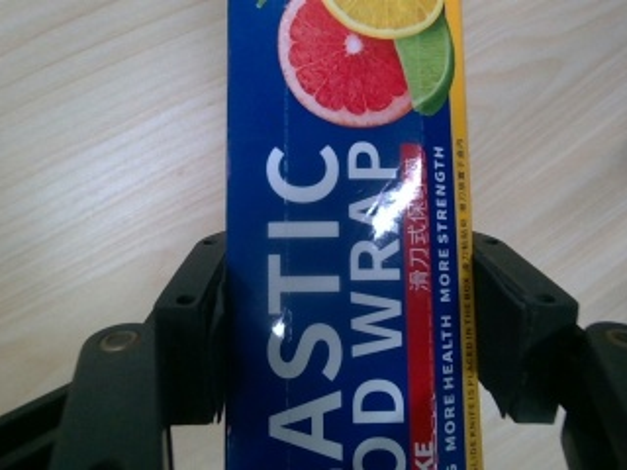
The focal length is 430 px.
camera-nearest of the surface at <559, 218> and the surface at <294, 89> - the surface at <294, 89>
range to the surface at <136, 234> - 203mm
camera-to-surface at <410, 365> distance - 85mm
